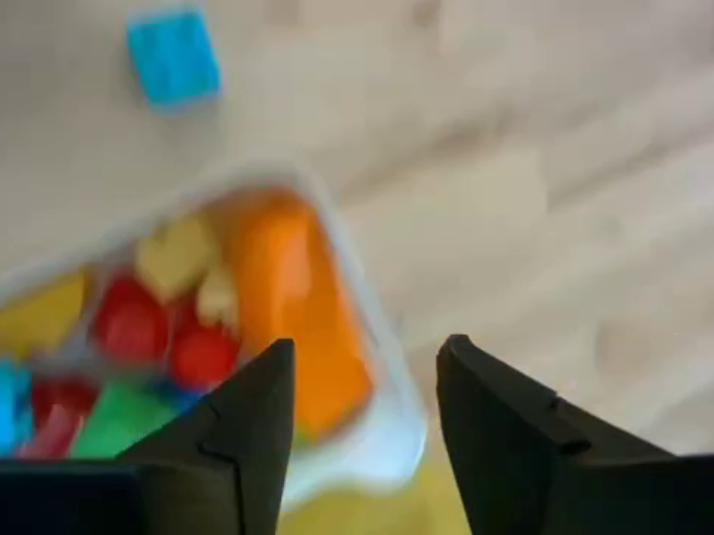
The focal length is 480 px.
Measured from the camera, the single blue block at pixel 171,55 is 19.3 cm away.
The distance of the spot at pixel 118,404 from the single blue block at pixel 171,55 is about 14.7 cm.
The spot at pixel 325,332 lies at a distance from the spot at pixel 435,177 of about 12.2 cm.
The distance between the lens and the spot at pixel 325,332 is 18.9 cm.
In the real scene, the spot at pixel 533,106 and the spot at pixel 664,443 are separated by 26.9 cm, point to point.
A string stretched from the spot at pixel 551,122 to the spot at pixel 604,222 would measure 7.5 cm.
